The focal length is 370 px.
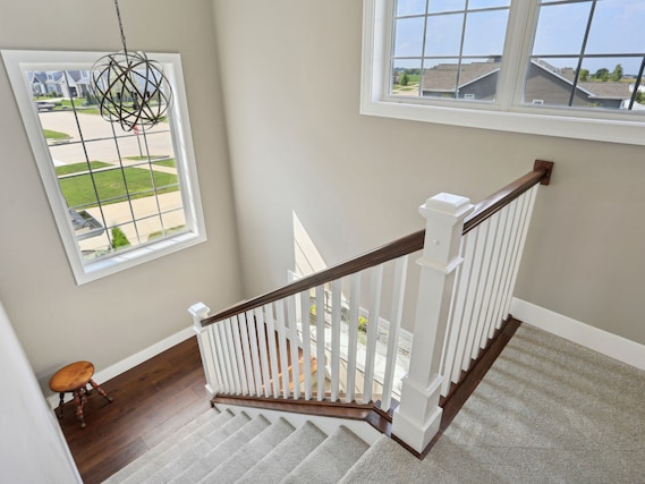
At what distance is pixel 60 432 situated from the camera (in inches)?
122

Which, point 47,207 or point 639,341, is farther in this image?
point 47,207

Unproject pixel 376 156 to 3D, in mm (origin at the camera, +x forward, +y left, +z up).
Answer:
(2746, -406, 629)

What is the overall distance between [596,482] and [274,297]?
4.95 ft

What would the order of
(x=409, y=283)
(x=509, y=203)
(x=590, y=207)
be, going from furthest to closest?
(x=409, y=283), (x=590, y=207), (x=509, y=203)

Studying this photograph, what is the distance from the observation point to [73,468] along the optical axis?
2652mm

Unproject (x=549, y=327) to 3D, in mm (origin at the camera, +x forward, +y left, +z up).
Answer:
(2148, -1337, -501)

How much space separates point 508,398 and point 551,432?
0.21 meters

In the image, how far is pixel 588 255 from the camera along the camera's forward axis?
194 centimetres

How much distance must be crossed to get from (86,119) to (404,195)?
2765 mm

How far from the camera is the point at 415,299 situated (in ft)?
9.29

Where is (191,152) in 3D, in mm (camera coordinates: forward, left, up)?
(3856, 1333, 912)

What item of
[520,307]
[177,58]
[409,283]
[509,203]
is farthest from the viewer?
[177,58]

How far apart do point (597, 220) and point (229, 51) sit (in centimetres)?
333

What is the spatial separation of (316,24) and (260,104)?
0.96 m

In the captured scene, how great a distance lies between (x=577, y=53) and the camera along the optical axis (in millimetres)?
1856

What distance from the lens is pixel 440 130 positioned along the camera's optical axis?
2324 millimetres

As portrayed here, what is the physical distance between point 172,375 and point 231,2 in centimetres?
368

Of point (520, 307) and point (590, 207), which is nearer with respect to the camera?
point (590, 207)

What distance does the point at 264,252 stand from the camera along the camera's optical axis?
4208 millimetres

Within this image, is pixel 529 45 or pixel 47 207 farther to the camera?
pixel 47 207

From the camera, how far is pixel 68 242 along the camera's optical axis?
10.9 feet

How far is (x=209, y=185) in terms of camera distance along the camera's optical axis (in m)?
4.11
